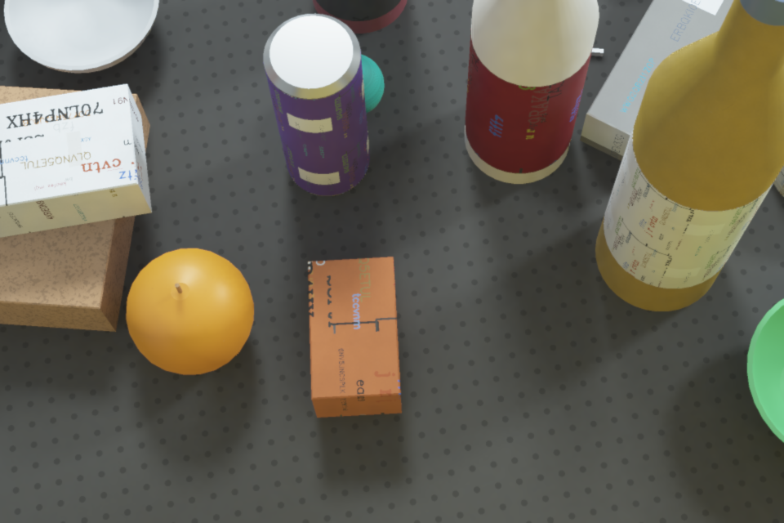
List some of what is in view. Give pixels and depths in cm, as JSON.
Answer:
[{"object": "can", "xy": [318, 102], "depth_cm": 69.1}]

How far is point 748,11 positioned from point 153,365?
16.30 inches

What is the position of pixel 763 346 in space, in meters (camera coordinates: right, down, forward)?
(0.215, 0.049, 0.743)

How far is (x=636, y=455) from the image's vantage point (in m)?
0.74

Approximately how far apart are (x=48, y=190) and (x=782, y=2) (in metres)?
0.41

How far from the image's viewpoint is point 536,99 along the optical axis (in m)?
0.71

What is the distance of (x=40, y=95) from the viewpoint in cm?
79.1

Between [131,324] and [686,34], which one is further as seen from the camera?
[686,34]

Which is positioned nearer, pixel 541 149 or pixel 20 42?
pixel 541 149

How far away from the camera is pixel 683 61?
1.945ft

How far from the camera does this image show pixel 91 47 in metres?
0.85

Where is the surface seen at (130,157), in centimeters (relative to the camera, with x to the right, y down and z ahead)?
(-14.8, -5.9, 72.8)

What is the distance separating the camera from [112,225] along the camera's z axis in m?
0.76

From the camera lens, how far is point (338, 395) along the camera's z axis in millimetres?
717

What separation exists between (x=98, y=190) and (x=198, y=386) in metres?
0.13

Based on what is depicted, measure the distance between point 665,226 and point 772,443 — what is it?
0.545ft

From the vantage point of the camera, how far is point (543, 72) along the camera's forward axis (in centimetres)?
67.9

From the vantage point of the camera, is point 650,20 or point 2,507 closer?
point 2,507
